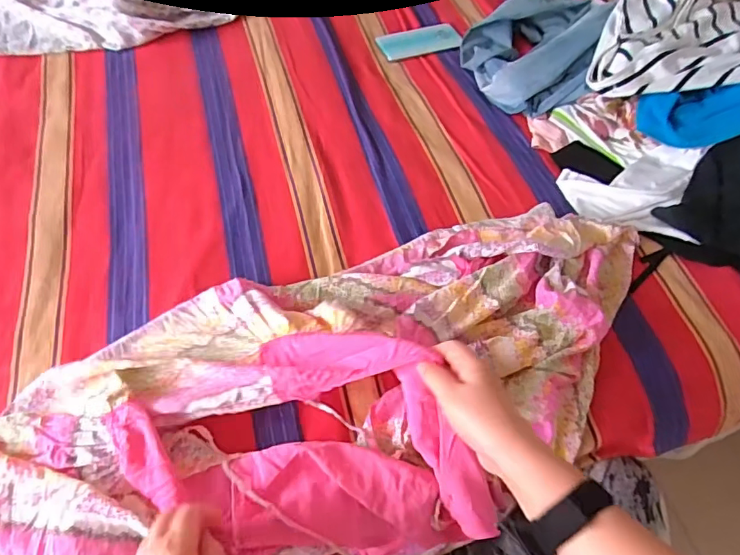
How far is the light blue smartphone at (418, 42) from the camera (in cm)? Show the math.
Opposite edges: (380, 51), (459, 34)
Physical span across the line of sight ≈ 14.8 cm
Span in pixels = sqrt((459 - 380)^2 + (51 - 34)^2) = 81 px
Focal length ≈ 510 px
Distance from the camera = focal length * physical span / span in pixels = 510 * 14.8 / 81 = 93.2 cm
